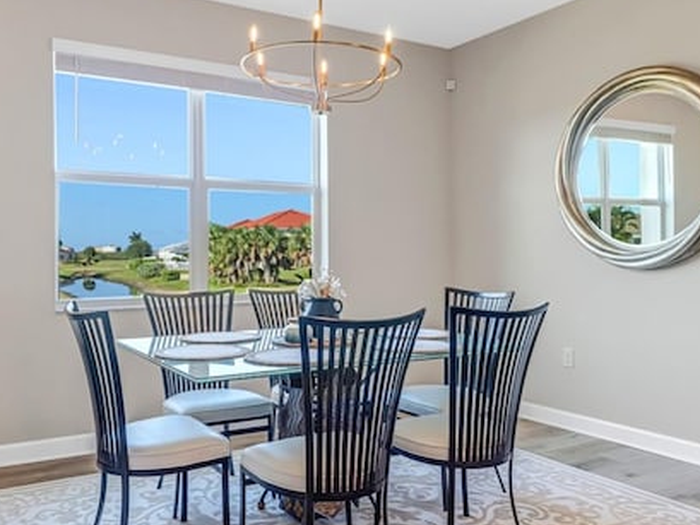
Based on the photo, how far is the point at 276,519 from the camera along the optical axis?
2729mm

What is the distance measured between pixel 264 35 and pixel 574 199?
2192 mm

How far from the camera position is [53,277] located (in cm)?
362

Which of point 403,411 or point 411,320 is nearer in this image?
point 411,320

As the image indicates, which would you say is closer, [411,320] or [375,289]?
[411,320]

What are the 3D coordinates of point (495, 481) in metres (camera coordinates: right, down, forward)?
(0.71, 1.07, 3.25)

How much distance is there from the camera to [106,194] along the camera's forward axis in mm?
3869

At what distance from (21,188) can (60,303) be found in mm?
651

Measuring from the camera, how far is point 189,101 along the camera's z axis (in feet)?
13.6

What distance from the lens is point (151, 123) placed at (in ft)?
13.2

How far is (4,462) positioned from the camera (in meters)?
3.43

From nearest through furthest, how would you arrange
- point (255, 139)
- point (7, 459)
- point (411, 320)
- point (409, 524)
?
1. point (411, 320)
2. point (409, 524)
3. point (7, 459)
4. point (255, 139)

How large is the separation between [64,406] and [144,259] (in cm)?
96

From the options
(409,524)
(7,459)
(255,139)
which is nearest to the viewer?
(409,524)

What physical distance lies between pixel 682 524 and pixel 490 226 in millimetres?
2529

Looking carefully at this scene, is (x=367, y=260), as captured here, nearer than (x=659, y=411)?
No

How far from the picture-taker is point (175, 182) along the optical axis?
13.3 feet

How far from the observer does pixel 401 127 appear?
4920 millimetres

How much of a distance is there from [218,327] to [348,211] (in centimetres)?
153

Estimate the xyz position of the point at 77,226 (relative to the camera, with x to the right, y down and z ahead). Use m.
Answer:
(-1.55, -0.20, 3.78)

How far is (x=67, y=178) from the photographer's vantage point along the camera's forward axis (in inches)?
147

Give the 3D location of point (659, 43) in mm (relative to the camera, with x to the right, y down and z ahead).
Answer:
(1693, -1195, 3775)

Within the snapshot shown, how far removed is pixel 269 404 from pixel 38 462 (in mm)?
1471
